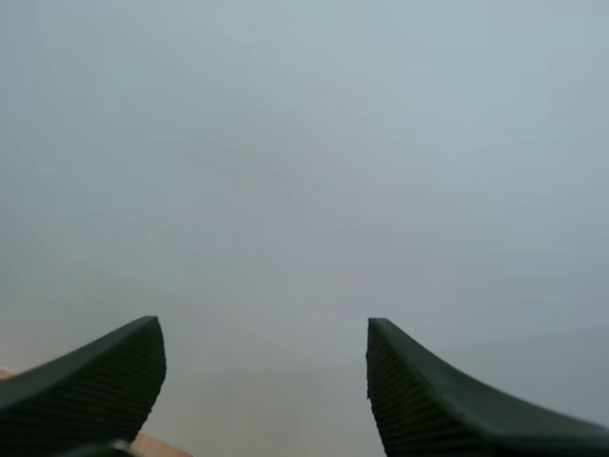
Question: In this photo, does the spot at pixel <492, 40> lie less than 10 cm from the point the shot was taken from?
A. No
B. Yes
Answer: A. No

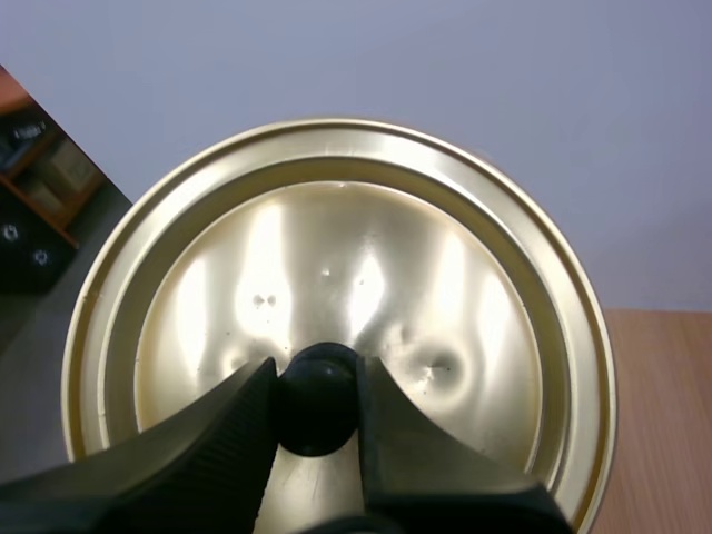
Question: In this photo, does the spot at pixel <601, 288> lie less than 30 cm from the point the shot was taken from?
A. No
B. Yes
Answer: A. No

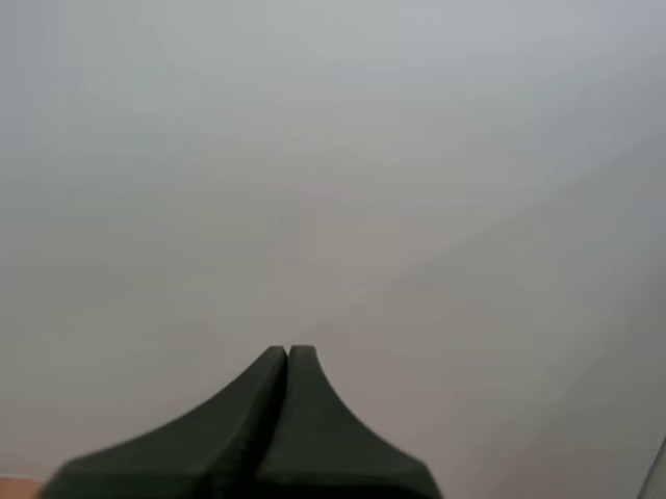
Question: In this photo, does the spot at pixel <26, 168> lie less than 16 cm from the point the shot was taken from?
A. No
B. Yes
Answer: A. No

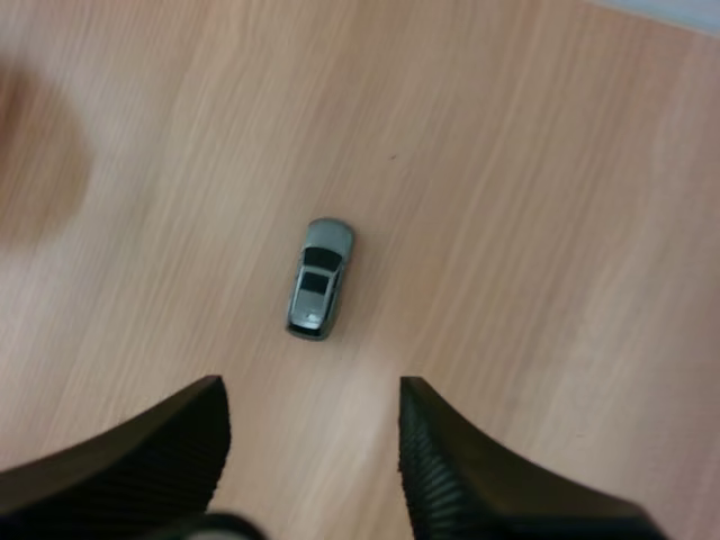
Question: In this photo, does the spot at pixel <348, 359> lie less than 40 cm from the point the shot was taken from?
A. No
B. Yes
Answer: B. Yes

